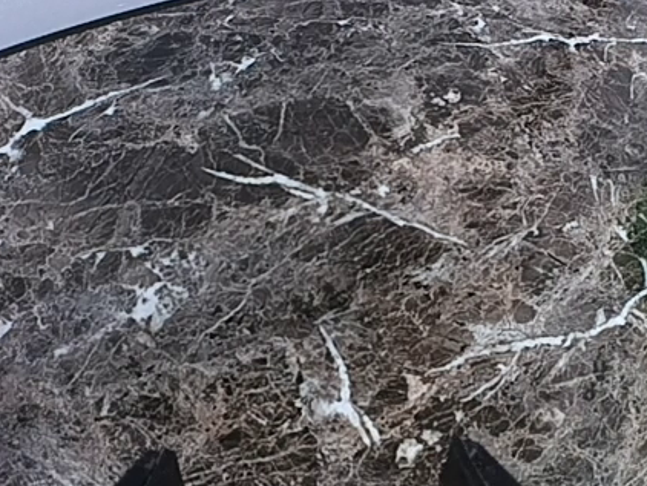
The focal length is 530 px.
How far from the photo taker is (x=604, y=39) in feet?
1.499

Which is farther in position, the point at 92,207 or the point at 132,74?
the point at 132,74

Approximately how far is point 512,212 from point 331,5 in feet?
0.754

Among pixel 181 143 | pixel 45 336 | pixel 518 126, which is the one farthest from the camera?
pixel 518 126

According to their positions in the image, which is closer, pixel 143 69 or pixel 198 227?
pixel 198 227

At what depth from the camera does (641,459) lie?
269 mm

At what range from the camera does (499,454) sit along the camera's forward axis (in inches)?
10.45

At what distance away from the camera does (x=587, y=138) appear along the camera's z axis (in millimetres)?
384

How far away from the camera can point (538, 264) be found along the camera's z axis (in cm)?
32.4

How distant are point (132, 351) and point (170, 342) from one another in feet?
0.071

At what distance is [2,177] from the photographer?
30.1cm

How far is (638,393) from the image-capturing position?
0.290 metres

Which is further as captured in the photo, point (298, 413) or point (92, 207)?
point (92, 207)

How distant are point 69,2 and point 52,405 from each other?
1.056 ft

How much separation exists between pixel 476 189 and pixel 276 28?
20.0 cm

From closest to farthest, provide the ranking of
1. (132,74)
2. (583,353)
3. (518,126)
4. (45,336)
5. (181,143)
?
(45,336)
(583,353)
(181,143)
(132,74)
(518,126)

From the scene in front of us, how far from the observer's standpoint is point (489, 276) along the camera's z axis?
1.034 ft

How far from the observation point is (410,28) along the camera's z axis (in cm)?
41.4

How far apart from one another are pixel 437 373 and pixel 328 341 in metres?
0.063

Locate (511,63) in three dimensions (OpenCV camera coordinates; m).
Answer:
(0.162, -0.150, 0.412)

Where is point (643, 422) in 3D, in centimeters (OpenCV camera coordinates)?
(20.2, 11.7, 28.0)

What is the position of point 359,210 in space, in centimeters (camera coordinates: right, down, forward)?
(2.2, -2.0, 32.5)

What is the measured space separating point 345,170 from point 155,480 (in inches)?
10.79
